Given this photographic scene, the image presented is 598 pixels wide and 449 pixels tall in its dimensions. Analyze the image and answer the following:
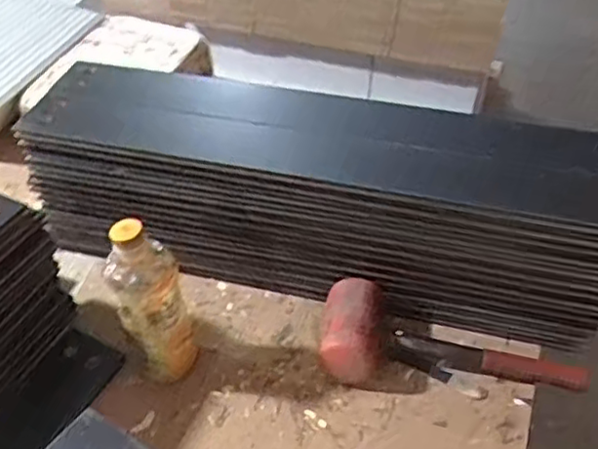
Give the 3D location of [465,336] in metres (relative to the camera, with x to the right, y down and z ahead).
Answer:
(0.200, 0.134, 0.818)

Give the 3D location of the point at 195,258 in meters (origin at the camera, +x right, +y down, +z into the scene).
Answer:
(-0.131, 0.043, 0.840)

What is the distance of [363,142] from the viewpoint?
2.552 ft

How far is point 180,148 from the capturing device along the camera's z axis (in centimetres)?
88.3

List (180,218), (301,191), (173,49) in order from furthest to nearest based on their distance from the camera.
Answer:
1. (173,49)
2. (180,218)
3. (301,191)

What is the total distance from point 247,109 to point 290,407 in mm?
342

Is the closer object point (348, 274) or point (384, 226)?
point (384, 226)

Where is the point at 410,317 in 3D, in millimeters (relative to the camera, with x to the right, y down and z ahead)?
(136, 114, 826)

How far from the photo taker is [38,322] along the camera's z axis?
2.487 feet

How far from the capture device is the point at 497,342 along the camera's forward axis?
2.671 ft

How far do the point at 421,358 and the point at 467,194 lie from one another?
8.20 inches

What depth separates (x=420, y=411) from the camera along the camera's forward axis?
71.5 cm

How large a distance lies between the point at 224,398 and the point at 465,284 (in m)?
0.299

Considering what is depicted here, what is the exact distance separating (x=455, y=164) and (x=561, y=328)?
0.733 feet

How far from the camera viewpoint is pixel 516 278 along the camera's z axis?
747 millimetres

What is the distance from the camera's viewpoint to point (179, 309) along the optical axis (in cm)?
67.4

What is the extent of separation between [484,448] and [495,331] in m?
0.164

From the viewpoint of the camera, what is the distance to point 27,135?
0.773 metres

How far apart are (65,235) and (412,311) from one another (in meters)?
0.459

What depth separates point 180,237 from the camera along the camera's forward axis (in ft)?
2.696

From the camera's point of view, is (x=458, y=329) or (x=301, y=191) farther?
(x=458, y=329)

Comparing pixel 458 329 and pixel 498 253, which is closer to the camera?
pixel 498 253

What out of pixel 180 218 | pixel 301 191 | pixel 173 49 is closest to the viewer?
pixel 301 191
